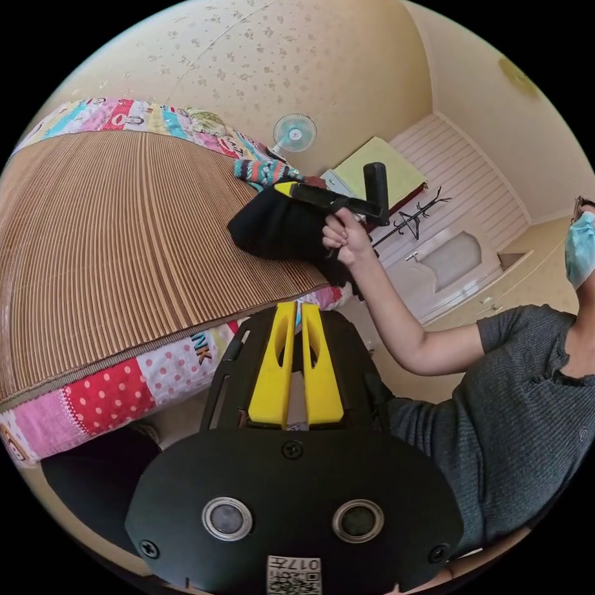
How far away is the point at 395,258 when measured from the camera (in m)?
2.714

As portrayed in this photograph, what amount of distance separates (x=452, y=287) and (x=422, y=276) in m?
0.545

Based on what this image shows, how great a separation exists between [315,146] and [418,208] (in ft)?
5.908

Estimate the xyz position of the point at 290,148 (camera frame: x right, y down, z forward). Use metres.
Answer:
(-0.081, -1.564, 1.546)

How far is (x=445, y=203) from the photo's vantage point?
2.112 meters

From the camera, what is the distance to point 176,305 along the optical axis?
278mm

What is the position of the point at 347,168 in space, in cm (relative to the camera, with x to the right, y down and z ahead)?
(79.6, -208.2, 246.8)

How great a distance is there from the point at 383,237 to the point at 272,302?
281.2 centimetres

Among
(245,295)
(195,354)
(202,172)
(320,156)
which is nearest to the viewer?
(195,354)

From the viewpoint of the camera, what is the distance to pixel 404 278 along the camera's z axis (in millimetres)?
2704

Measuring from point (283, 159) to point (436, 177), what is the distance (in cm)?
251.2

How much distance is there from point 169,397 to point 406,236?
3.227 meters

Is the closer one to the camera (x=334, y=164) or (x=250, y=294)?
(x=250, y=294)

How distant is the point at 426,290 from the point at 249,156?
9.833 ft

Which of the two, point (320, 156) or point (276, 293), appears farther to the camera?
point (320, 156)

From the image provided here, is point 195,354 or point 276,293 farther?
point 276,293

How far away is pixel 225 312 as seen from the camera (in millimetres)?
346

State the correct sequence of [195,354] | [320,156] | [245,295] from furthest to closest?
[320,156]
[245,295]
[195,354]

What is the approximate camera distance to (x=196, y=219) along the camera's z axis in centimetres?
43.1

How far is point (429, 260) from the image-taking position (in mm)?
2441

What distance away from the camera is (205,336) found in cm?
29.5

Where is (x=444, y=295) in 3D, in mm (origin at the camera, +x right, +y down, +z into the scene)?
(2387, -65, 2386)

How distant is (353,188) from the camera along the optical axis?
8.140 feet
